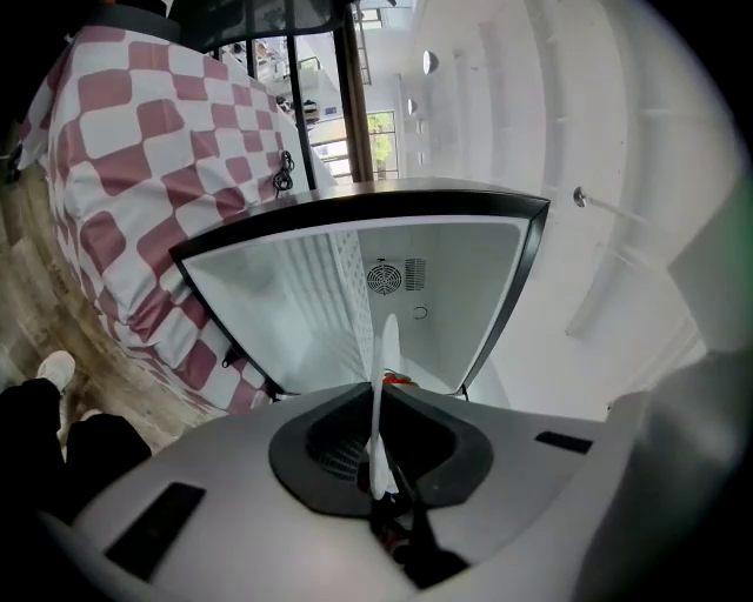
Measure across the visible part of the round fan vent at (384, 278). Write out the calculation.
True size: about 7.4 cm
Edges: (377, 293), (391, 265)
Size in pixels = sqrt((391 - 377)^2 + (293 - 265)^2) = 31 px
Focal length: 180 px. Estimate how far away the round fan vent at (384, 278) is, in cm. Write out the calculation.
Depth = focal length * true size / size in pixels = 180 * 7.4 / 31 = 43.0 cm
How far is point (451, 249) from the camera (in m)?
0.309
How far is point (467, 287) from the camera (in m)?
0.266
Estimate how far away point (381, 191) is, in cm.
13.2
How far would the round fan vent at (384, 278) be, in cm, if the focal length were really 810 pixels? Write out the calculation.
Depth = focal length * true size / size in pixels = 810 * 7.4 / 31 = 193.4 cm
